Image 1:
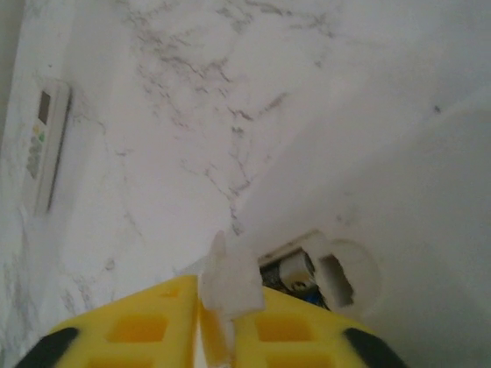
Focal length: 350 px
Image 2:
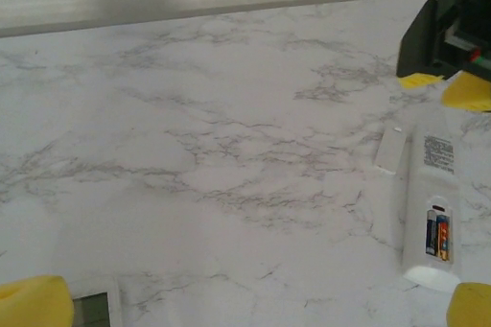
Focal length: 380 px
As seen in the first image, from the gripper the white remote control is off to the left.
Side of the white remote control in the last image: right.
